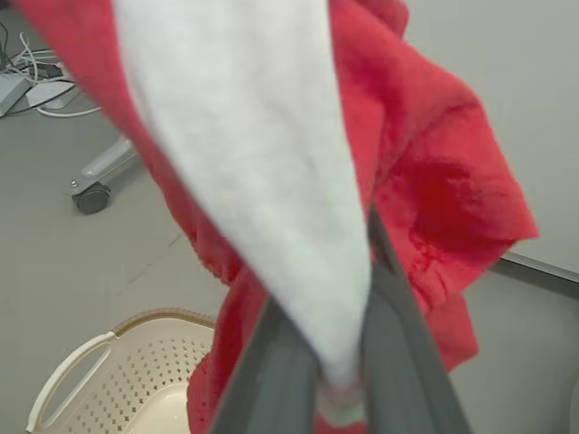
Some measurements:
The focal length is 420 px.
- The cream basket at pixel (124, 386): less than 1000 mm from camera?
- Yes.
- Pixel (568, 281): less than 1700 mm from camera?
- Yes.
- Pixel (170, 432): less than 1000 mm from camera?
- Yes.
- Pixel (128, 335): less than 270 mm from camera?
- No.
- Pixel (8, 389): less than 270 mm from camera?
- No.
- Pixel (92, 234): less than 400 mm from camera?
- No.
